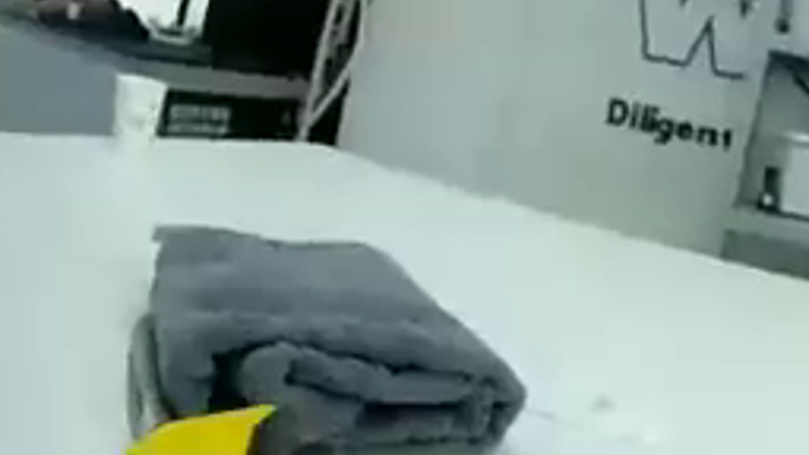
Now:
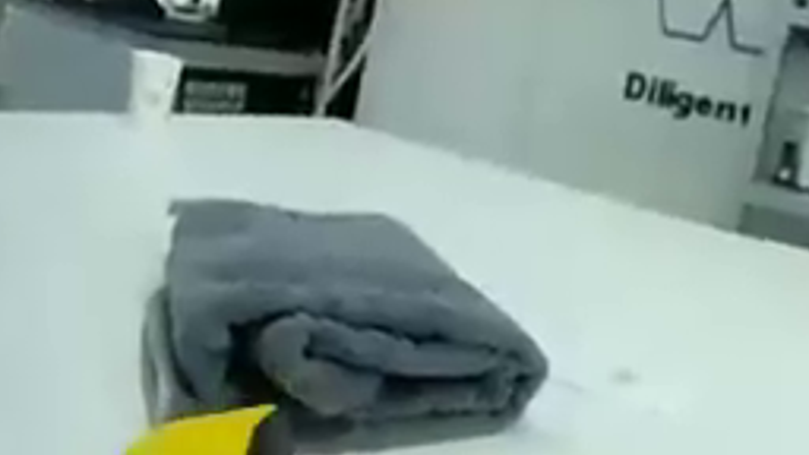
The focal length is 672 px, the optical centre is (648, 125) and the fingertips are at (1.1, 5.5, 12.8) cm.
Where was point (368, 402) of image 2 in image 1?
[347, 429]
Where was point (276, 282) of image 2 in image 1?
[258, 312]
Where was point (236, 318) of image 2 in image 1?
[219, 347]
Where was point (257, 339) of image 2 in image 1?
[239, 368]
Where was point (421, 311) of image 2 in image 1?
[399, 340]
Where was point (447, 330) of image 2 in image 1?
[423, 359]
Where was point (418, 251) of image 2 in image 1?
[397, 280]
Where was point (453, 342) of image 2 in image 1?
[429, 371]
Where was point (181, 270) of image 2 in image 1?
[166, 298]
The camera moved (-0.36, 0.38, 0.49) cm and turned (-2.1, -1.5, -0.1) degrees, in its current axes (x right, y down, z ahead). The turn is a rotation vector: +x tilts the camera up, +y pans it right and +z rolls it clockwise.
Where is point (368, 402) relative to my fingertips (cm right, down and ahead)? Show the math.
In image 1: (347, 429)
Lens distortion: too large to triangulate
Depth by eye ≈ 24.0 cm
Right of the camera ≈ -11.4 cm
Down from the camera ≈ 11.3 cm
Offset = (right, down, depth) − fingertips = (-11.4, 11.3, 24.0) − (1.1, 5.5, 12.8) = (-12.5, 5.8, 11.2) cm
If I closed now, would that point be between the fingertips? no
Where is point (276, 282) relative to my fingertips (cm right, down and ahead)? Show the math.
In image 1: (258, 312)
Lens distortion: too large to triangulate
Depth by eye ≈ 23.2 cm
Right of the camera ≈ -14.8 cm
Down from the camera ≈ 6.3 cm
Offset = (right, down, depth) − fingertips = (-14.8, 6.3, 23.2) − (1.1, 5.5, 12.8) = (-15.9, 0.8, 10.4) cm
If I closed now, would that point be between the fingertips? no
